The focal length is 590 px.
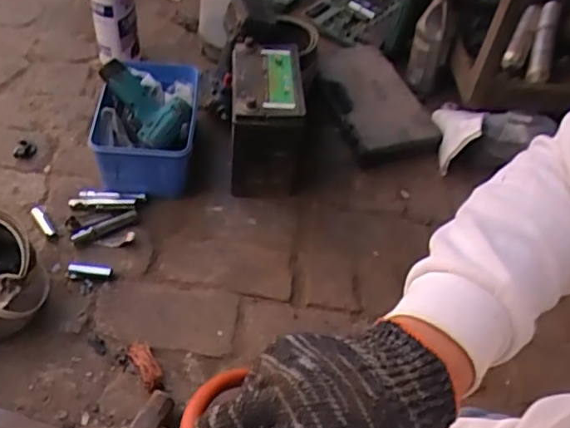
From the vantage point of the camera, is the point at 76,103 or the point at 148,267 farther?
the point at 76,103

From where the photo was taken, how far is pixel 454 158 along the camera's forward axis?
4.381ft

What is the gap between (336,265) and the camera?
1.030 metres

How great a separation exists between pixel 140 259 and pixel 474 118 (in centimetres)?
75.0

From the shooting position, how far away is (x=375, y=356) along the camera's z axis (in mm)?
295

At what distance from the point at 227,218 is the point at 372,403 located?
781 millimetres

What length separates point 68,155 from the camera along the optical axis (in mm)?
1040

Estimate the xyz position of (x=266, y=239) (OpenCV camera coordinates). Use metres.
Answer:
(-0.032, 0.044, 1.013)

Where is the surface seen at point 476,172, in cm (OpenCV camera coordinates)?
(43.3, -9.4, 136.2)

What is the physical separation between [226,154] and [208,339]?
0.441 m

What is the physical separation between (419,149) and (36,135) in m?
0.775

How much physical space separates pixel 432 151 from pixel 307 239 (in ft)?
1.383

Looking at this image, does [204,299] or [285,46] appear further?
[285,46]

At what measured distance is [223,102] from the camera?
1.092 m

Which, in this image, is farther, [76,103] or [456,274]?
[76,103]

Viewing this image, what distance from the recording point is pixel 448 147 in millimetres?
1313

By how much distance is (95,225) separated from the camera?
0.976 meters

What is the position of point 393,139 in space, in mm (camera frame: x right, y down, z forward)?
(227, -157, 1249)

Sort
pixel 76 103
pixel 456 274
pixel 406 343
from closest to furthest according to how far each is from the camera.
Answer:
pixel 406 343, pixel 456 274, pixel 76 103

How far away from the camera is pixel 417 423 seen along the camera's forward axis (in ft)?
0.918

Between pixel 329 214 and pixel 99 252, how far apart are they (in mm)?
415

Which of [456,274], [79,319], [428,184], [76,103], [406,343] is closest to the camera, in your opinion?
[406,343]

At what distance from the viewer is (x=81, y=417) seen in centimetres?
80.7
